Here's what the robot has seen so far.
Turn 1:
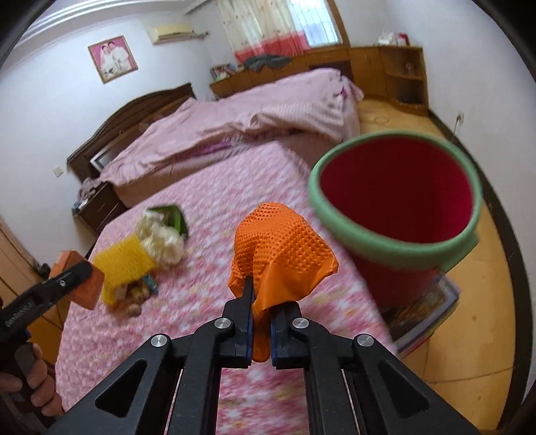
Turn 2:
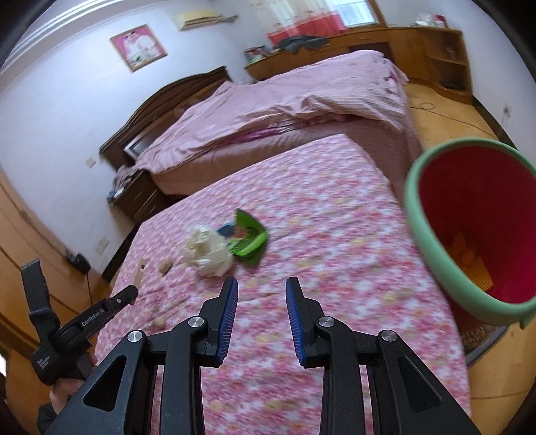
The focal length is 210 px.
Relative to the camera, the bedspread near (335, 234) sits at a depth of 21.4 cm.
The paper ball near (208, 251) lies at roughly 24.3 cm from the camera.
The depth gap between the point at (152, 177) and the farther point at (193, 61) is 41.0 cm.
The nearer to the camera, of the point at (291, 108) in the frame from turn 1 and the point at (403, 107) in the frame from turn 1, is the point at (291, 108) in the frame from turn 1.
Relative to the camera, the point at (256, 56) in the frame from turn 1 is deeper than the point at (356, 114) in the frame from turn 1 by 143.1 cm.
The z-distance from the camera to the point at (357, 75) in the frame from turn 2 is 71.0 cm.
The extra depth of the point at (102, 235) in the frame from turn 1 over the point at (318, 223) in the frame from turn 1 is 24.3 cm.
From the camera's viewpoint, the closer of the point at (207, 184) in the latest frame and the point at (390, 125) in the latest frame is the point at (390, 125) in the latest frame.
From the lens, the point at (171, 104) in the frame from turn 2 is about 188.7 cm away.
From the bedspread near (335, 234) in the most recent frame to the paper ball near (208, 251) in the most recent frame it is 14.8 cm.
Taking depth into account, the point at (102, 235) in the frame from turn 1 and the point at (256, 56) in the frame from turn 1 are 332.5 cm apart.
